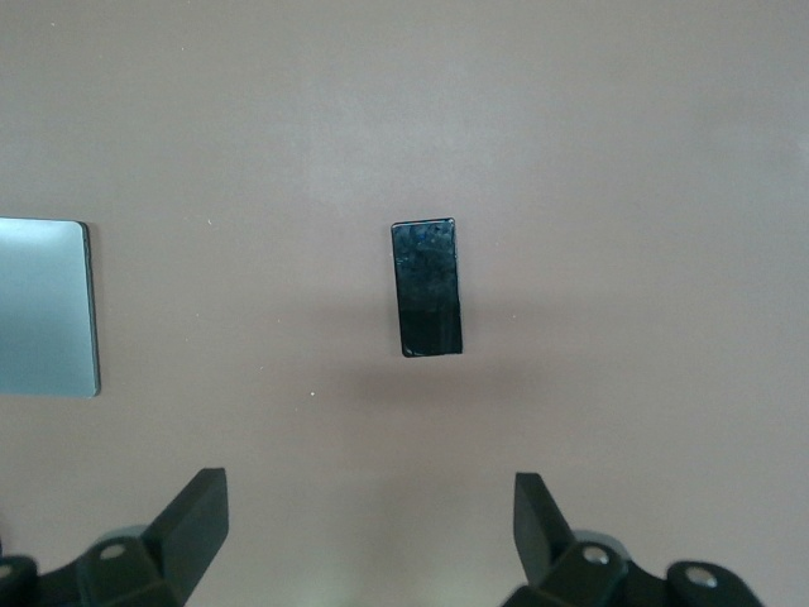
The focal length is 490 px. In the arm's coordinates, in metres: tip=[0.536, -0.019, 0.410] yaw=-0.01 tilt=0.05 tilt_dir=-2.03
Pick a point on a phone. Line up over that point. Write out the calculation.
Phone: at (425, 256)
Spot straight below the gripper: (401, 302)
Gap right in the picture ≈ 0.027 m
Gap up in the picture ≈ 0.052 m
Picture right, in the arm's axes = (cos(yaw), sin(yaw)) = (cos(-0.01), sin(-0.01)) = (1.000, -0.010)
Picture up, in the arm's axes = (-sin(yaw), cos(yaw)) = (0.010, 1.000)
Move = gap right × picture right + gap up × picture up = 0.027 × (1.000, -0.010) + 0.052 × (0.010, 1.000) = (0.028, 0.052) m
New position = tip + move = (0.536, -0.019) + (0.028, 0.052) = (0.564, 0.033) m
Distance to move = √(0.028² + 0.052²) = 0.059 m
Lined up to begin with (within 0.02 m)? 0.059 ≥ 0.02, so no
